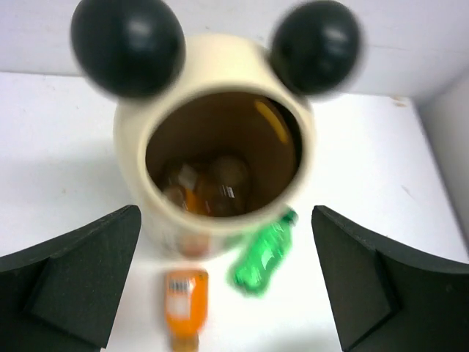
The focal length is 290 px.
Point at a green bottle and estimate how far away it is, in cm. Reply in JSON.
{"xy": [251, 273], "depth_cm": 45.9}
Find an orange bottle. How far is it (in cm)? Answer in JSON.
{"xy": [186, 297], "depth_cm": 40.6}
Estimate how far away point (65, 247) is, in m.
0.09
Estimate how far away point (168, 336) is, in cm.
44.3
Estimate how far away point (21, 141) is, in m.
0.51
